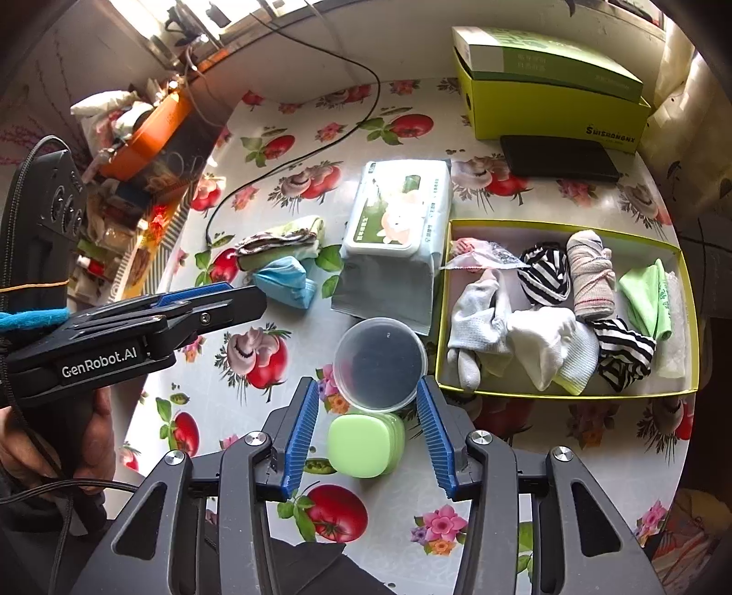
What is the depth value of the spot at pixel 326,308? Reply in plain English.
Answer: Relative to the camera, the spot at pixel 326,308 sits at a depth of 0.299 metres.
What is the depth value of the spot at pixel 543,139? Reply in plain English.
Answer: Relative to the camera, the spot at pixel 543,139 sits at a depth of 0.266 metres.
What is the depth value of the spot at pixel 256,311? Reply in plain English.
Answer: Relative to the camera, the spot at pixel 256,311 sits at a depth of 0.144 metres.
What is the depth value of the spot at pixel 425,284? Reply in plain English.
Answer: Relative to the camera, the spot at pixel 425,284 sits at a depth of 0.219 metres.
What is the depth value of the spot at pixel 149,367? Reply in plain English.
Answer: Relative to the camera, the spot at pixel 149,367 sits at a depth of 0.079 metres.
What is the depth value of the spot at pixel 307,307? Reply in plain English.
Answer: Relative to the camera, the spot at pixel 307,307 sits at a depth of 0.306 metres.
